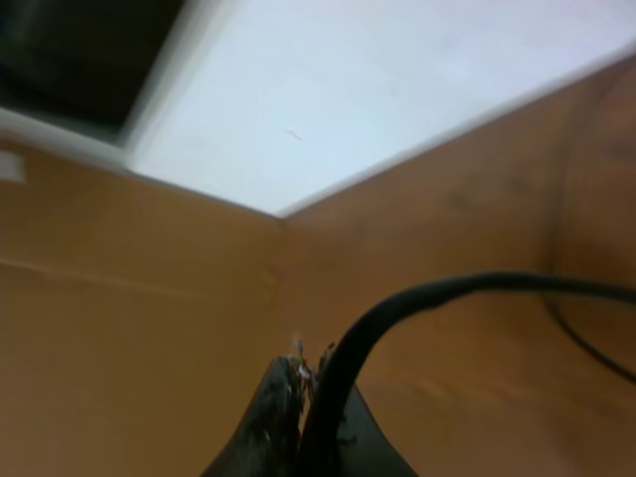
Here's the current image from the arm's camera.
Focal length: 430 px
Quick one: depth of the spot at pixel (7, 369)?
68.1 cm
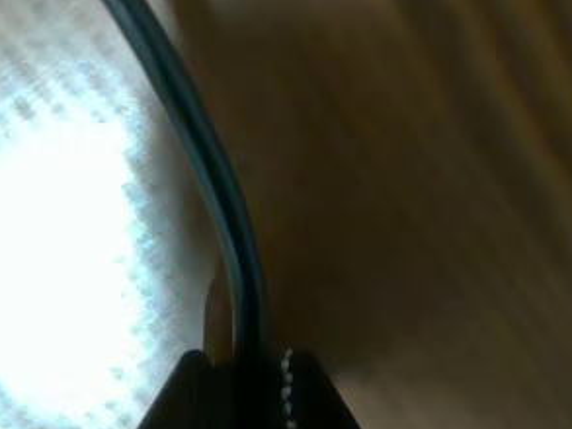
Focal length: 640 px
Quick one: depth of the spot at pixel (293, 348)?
10.2 cm
